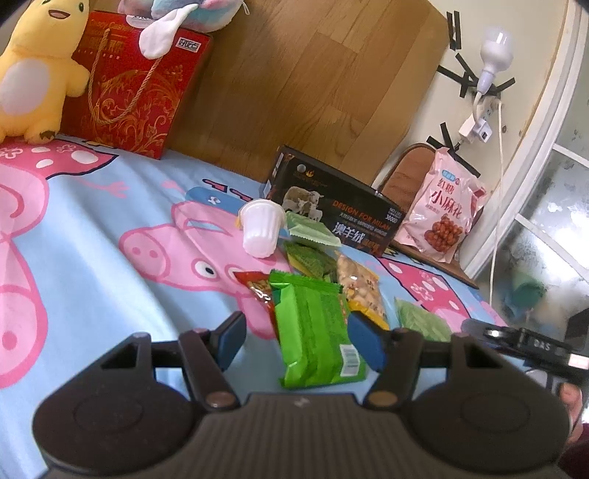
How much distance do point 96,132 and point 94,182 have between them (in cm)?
15.2

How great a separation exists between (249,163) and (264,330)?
0.38 metres

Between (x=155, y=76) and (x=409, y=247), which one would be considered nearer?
(x=155, y=76)

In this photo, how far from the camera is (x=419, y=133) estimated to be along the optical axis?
0.53 m

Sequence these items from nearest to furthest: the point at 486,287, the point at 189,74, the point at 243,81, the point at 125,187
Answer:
the point at 125,187 → the point at 189,74 → the point at 243,81 → the point at 486,287

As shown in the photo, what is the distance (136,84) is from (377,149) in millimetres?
457

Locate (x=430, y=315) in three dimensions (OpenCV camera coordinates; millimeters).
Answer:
(140, 69, 271)

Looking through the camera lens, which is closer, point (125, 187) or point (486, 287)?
point (125, 187)

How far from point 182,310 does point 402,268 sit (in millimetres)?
362

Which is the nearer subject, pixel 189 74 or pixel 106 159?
pixel 106 159

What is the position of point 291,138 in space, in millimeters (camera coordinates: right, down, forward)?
(-20, -214, 481)

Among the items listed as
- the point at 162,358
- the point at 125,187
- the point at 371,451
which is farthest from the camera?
the point at 125,187

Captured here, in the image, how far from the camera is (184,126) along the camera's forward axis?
41.7cm

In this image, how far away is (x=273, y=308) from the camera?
192 millimetres

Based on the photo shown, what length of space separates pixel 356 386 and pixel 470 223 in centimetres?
56.4

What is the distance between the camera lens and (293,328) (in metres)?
0.16

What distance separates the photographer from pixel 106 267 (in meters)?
0.14

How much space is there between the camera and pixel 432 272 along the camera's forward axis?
49.3 centimetres

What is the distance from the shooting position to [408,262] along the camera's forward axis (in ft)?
1.55

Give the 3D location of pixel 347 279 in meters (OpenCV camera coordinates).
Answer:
(0.042, 0.024, 0.251)

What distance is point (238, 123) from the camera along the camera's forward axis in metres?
0.44

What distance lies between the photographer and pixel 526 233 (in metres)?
0.60

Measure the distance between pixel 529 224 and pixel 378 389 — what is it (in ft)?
2.75
